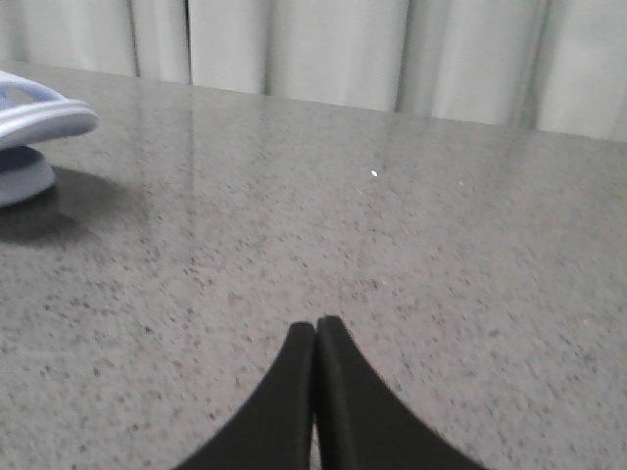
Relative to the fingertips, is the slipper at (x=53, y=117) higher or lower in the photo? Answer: The slipper at (x=53, y=117) is higher in the photo.
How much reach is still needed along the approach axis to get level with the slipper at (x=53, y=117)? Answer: 15.9 cm along the approach axis.
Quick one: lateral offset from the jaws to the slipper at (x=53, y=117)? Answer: I'd say 13.5 cm left.
